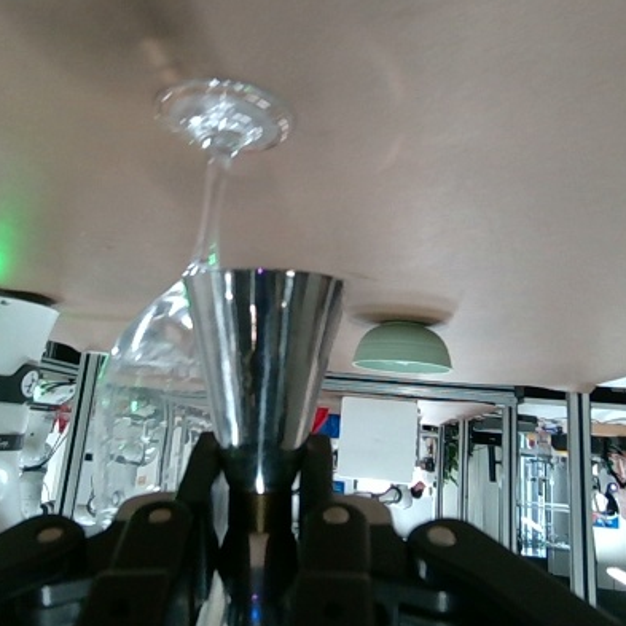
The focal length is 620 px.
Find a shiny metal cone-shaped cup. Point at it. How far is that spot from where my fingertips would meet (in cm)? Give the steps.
Where the fingertips would meet: pixel (262, 493), depth ≈ 16.4 cm
Shiny metal cone-shaped cup: pixel (266, 324), depth ≈ 13.9 cm
Forward = object depth - fingertip depth = 13.9 - 16.4 = -2.5 cm
Right of the fingertips ≈ 0.3 cm
Down from the fingertips ≈ -4.8 cm
Distance = √(forward² + right² + down²) = √((-2.5)² + 0.3² + (-4.8)²) = 5.4 cm
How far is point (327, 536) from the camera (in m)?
0.111
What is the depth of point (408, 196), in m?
0.401
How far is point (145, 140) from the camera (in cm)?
35.4
